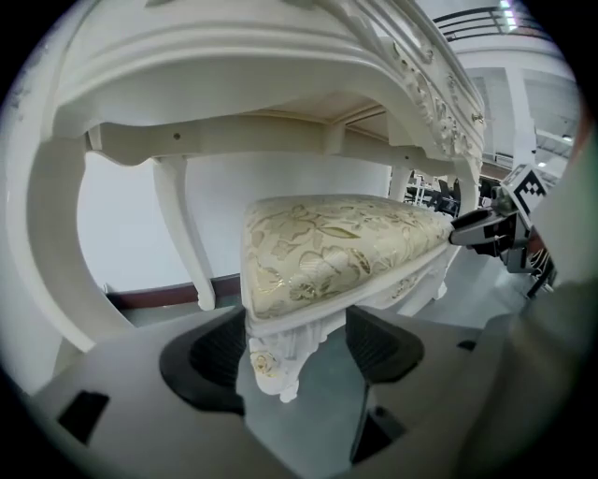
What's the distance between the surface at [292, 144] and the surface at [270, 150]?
2.5 inches
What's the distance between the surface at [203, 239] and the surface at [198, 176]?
8.1 inches
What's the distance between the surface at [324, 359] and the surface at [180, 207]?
23.8 inches
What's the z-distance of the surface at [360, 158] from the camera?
16.9 inches
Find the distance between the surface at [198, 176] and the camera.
13.6 inches
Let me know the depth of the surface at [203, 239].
16.8 inches
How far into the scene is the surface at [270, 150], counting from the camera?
13.2 inches
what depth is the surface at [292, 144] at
13.6 inches
